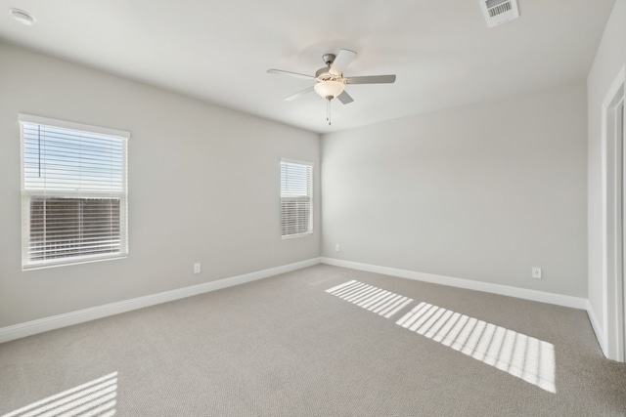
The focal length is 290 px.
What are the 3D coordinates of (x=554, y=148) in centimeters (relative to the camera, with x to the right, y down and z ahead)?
(292, -72, 348)

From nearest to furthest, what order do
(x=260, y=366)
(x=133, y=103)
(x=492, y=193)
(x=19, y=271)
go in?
(x=260, y=366) < (x=19, y=271) < (x=133, y=103) < (x=492, y=193)

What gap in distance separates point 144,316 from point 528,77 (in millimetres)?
5004

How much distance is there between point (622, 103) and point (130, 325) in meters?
4.72

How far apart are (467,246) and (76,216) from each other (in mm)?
4805

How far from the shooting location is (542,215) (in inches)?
140

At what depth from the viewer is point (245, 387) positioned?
1.95 m

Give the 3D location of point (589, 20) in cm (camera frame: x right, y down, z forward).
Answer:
(213, -145, 222)

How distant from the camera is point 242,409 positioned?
173 cm

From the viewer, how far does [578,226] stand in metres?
3.36

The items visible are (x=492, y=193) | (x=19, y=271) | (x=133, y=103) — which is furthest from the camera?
(x=492, y=193)

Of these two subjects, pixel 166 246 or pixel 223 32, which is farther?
pixel 166 246

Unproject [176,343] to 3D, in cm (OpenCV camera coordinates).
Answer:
(-122, 120, 256)

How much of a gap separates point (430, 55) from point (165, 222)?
3.50 metres

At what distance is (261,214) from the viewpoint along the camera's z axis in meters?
4.75

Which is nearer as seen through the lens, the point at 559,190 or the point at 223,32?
the point at 223,32

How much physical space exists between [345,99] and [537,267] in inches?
124

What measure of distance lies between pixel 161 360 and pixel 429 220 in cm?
388

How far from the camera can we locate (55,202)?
9.22 feet

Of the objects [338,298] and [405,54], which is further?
[338,298]

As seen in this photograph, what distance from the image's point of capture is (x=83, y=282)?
9.81ft

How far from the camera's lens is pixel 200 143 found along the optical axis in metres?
3.94

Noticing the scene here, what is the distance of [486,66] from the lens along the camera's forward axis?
9.76 ft
